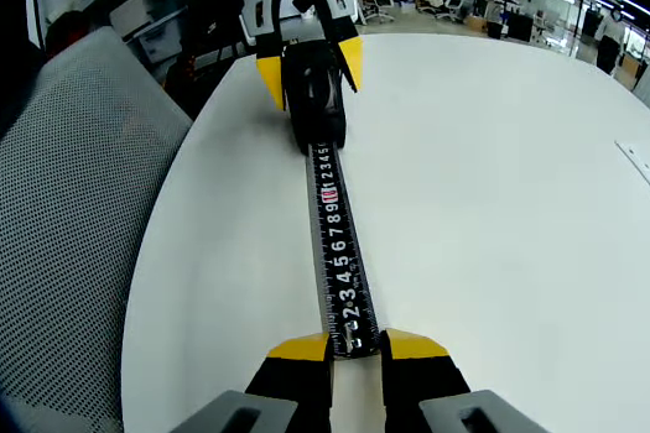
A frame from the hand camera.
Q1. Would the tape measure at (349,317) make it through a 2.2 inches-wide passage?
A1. Yes.

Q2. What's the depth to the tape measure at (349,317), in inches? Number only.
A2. 4.7

